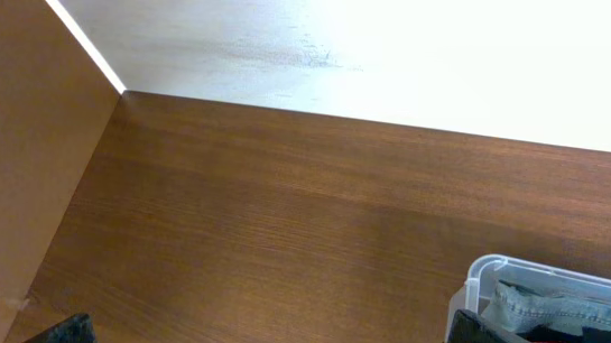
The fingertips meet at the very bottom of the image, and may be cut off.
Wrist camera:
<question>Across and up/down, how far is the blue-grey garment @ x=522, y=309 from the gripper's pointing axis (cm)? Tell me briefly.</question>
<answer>It's 26 cm right and 20 cm down.</answer>
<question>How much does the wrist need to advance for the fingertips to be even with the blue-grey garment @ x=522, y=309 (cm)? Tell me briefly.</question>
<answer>Looks like 23 cm.</answer>
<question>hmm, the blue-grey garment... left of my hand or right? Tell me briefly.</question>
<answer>The blue-grey garment? right.</answer>
